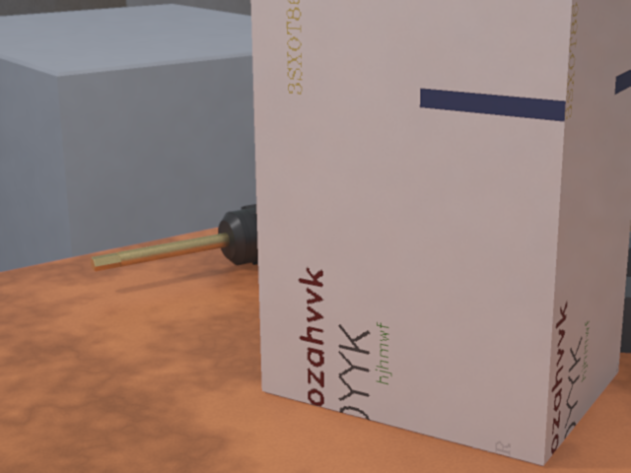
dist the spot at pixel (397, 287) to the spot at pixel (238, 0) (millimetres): 3299
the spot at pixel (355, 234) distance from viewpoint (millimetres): 286
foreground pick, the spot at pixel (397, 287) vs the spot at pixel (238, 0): spot at pixel (397, 287)
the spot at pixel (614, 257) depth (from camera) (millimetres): 305
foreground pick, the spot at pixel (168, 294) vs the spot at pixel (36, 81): spot at pixel (168, 294)
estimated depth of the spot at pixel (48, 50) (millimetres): 1433
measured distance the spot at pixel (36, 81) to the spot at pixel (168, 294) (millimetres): 974
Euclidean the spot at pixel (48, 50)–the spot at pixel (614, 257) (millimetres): 1238
